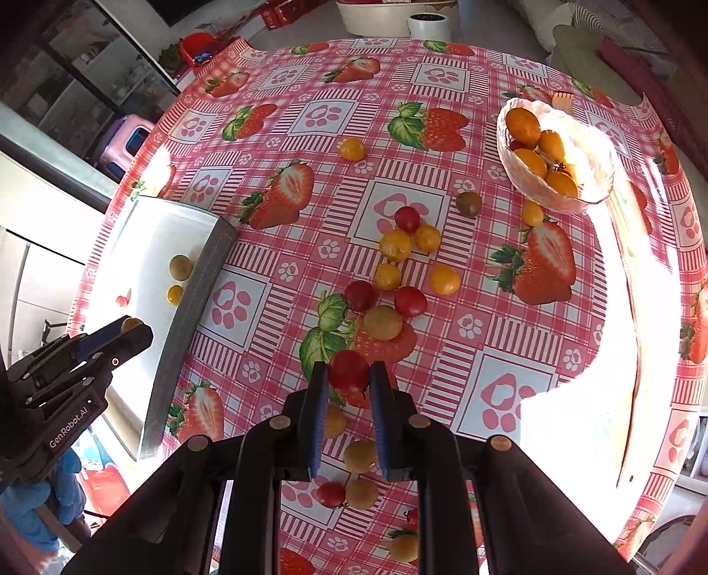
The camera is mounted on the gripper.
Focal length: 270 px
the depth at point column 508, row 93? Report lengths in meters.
0.227 m
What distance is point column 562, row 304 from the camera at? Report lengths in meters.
0.172 m
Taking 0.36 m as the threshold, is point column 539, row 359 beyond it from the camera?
nope
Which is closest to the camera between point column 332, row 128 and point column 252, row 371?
point column 252, row 371
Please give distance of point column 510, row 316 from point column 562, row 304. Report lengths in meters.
0.053 m
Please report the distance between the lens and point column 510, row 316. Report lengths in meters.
0.183 m
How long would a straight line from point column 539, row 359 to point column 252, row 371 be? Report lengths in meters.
0.238 m
